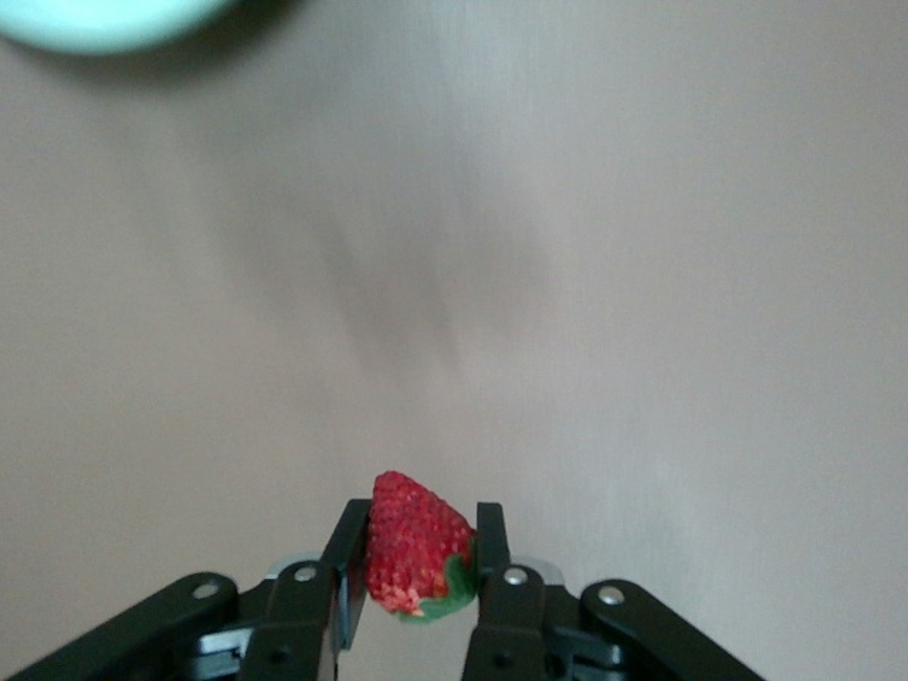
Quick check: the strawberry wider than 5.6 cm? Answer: nope
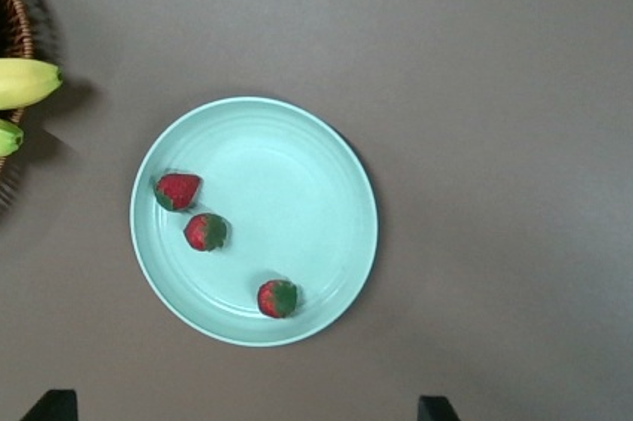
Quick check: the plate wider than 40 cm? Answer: nope
